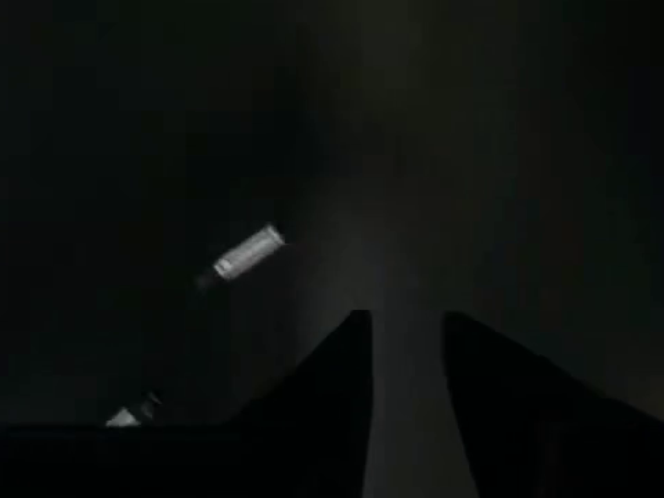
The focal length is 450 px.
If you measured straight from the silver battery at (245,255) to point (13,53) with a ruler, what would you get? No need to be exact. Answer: 12 cm
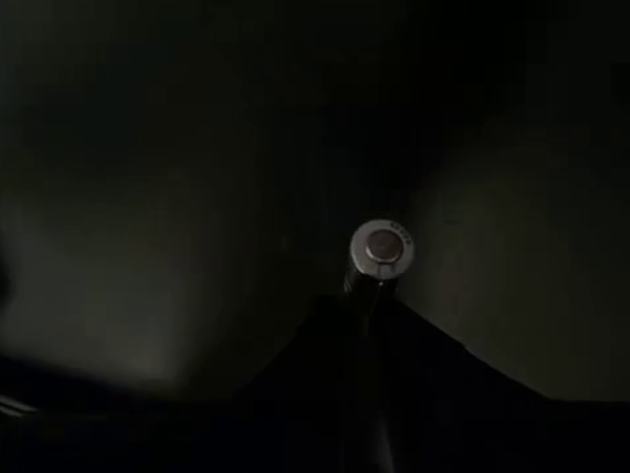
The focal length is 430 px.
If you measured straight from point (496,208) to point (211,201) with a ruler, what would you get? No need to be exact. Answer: 10 cm
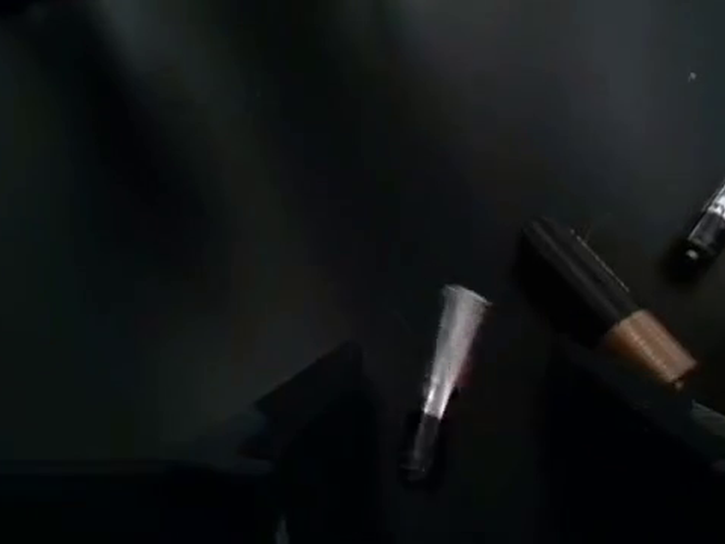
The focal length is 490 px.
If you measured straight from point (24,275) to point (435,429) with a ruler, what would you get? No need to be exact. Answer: 13 cm
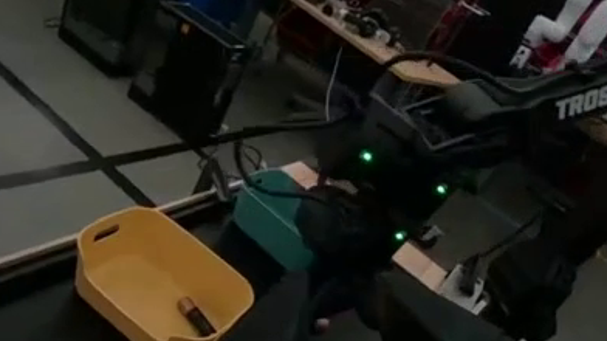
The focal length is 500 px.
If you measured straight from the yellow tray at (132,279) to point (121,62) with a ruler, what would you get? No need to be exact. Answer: 251 cm
